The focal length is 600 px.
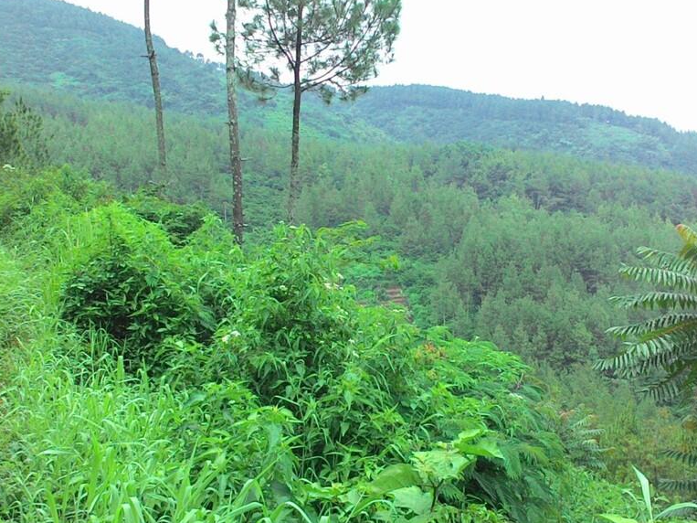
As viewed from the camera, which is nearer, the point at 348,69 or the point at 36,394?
the point at 36,394

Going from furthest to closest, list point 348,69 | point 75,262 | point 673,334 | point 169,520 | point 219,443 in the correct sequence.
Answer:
point 348,69
point 673,334
point 75,262
point 219,443
point 169,520

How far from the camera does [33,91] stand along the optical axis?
69256 mm

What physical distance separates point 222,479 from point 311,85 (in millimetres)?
13517

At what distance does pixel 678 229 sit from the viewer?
380 inches

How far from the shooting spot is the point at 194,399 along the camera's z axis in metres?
3.43

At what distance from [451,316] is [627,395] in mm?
16847

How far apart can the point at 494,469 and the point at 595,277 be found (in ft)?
246

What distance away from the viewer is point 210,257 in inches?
232

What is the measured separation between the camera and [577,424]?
13.0 meters

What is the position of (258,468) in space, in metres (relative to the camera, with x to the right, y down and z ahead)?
(-0.43, 0.97, 2.81)

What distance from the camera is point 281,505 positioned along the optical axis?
2.41 m

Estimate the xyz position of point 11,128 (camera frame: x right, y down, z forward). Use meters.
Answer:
(-8.87, -3.49, 15.27)

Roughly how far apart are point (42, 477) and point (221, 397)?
102cm

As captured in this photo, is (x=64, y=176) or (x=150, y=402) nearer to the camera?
(x=150, y=402)

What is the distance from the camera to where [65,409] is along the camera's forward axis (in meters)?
3.20

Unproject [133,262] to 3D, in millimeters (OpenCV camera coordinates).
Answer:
(-1772, 10, 4858)

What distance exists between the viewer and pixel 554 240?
75279mm

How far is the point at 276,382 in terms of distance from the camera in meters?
3.67

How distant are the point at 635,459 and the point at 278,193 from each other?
43.4 m

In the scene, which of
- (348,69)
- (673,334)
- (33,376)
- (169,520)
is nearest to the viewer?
(169,520)

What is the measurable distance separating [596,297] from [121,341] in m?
68.2
